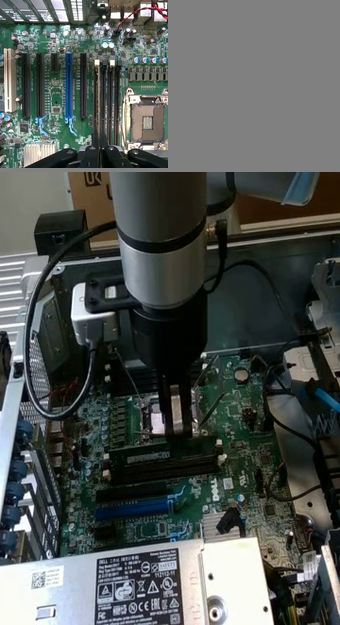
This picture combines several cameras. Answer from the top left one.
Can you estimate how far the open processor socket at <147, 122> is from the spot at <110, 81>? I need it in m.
0.085

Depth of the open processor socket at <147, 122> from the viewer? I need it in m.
0.202

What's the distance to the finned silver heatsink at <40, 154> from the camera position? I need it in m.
0.200

